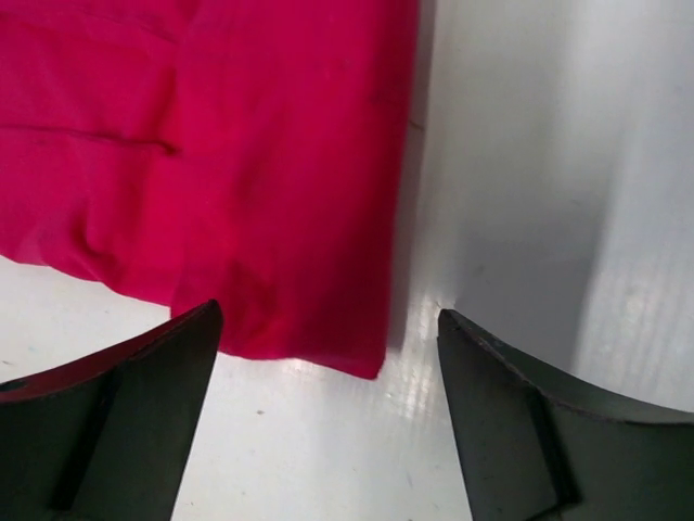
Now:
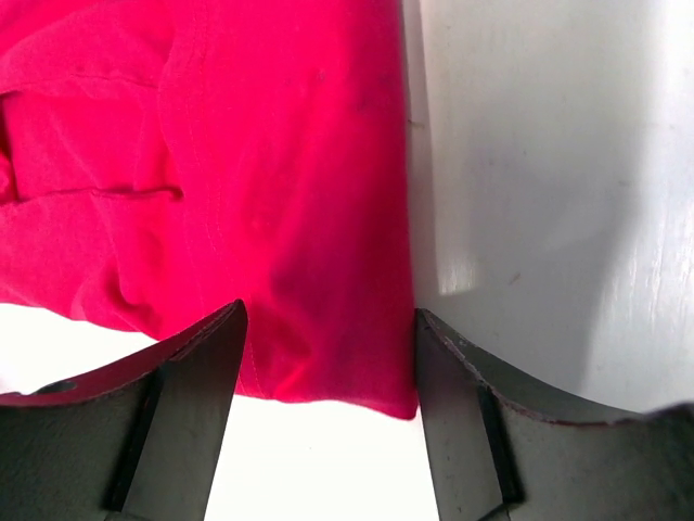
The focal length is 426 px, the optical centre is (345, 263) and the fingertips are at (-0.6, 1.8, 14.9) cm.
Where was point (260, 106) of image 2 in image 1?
[280, 83]
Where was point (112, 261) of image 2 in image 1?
[81, 204]
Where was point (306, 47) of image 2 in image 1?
[335, 39]
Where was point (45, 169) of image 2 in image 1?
[16, 101]
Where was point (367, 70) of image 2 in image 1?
[386, 69]
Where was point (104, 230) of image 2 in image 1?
[78, 173]
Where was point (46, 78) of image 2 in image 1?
[45, 8]
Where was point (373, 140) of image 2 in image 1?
[380, 131]
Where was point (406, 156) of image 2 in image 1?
[402, 154]
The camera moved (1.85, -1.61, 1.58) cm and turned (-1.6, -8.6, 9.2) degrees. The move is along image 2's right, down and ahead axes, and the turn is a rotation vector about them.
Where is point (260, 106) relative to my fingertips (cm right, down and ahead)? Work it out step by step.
In image 1: (280, 83)
Lens distortion: small
Corrected for the turn = (280, 83) rotated by (1.6, 8.6, -9.2) degrees = (315, 80)
Disparity in x = 315 - 260 = 55 px
Pixels from centre = 315 - 345 = -30 px
Depth = (focal length * move right - pixels from centre * move ahead) / disparity = (426 * 1.85 - (-30) * 1.58) / 55 = (788.1 - (-47.4)) / 55 = 835.5 / 55 = 15.2 cm
Right of the camera = (x - centre x) * depth / focal length = (260 - 345) * 15.2 / 426 = -3.0 cm
Down from the camera = (y - centre y) * depth / focal length = (106 - 263) * 15.2 / 426 = -5.6 cm
Offset = (right, down, depth) - fingertips = (-3.0, -5.6, 15.2) - (-0.6, 1.8, 14.9) = (-2.4, -7.4, 0.3) cm
Would the fingertips close on that exact spot? no
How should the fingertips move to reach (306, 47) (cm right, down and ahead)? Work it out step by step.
In image 1: (335, 39)
Lens distortion: small
Corrected for the turn = (335, 39) rotated by (1.6, 8.6, -9.2) degrees = (362, 23)
Disparity in x = 362 - 306 = 56 px
Pixels from centre = 362 - 345 = 17 px
Depth = (focal length * move right - pixels from centre * move ahead) / disparity = (426 * 1.85 - 17 * 1.58) / 56 = (788.1 - 26.86) / 56 = 761.24 / 56 = 13.6 cm
Right of the camera = (x - centre x) * depth / focal length = (306 - 345) * 13.6 / 426 = -1.2 cm
Down from the camera = (y - centre y) * depth / focal length = (47 - 263) * 13.6 / 426 = -6.9 cm
Offset = (right, down, depth) - fingertips = (-1.2, -6.9, 13.6) - (-0.6, 1.8, 14.9) = (-0.6, -8.7, -1.3) cm
Would the fingertips close on that exact spot? no
